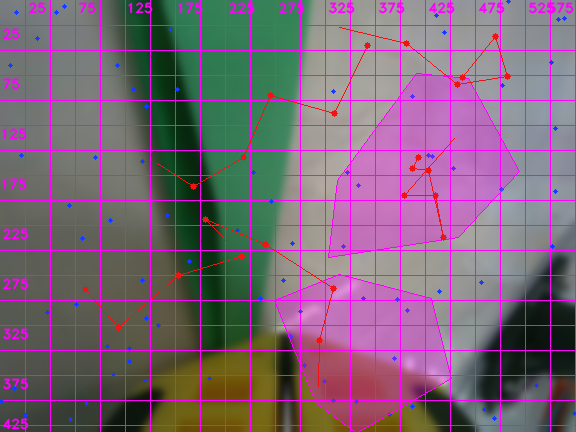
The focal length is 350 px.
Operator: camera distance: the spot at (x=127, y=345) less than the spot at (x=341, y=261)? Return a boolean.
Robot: true
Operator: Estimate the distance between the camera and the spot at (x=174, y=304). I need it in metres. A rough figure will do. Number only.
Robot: 0.07
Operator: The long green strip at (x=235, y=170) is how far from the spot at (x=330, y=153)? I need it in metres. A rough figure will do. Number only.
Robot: 0.03
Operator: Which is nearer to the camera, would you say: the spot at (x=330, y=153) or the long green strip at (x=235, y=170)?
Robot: long green strip at (x=235, y=170)
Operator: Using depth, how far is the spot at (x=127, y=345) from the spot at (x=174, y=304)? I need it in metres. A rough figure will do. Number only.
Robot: 0.01
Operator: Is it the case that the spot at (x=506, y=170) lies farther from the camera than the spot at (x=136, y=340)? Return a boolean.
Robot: true
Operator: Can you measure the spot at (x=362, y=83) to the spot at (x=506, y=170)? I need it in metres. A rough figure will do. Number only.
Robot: 0.15
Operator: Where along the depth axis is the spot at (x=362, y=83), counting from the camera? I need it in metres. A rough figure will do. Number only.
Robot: 0.10
